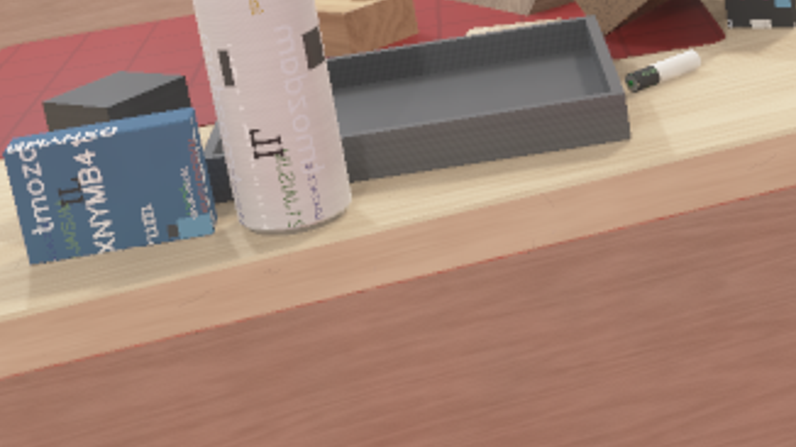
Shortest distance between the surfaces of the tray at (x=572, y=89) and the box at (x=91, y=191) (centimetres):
2 centimeters
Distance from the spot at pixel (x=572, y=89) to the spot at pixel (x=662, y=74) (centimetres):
5 centimeters
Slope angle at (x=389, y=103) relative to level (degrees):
0 degrees
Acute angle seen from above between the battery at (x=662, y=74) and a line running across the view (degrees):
34 degrees
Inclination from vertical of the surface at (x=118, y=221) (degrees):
0 degrees
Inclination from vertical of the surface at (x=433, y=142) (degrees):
0 degrees
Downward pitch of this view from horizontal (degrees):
19 degrees
